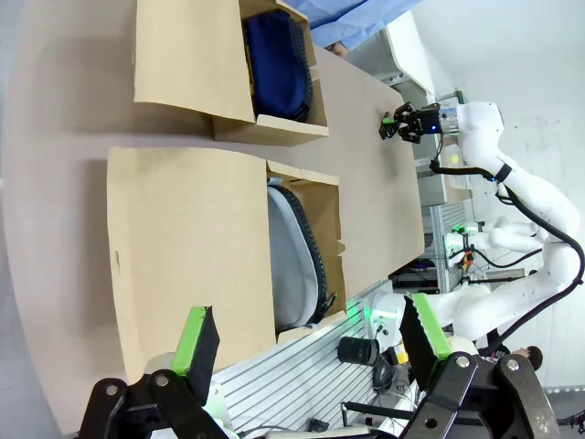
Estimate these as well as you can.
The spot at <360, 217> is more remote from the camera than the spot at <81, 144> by 0.471m.
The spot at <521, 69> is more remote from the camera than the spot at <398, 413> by 1.565m.
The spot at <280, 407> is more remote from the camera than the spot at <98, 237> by 0.388m.
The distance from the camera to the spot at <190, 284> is 0.331m.
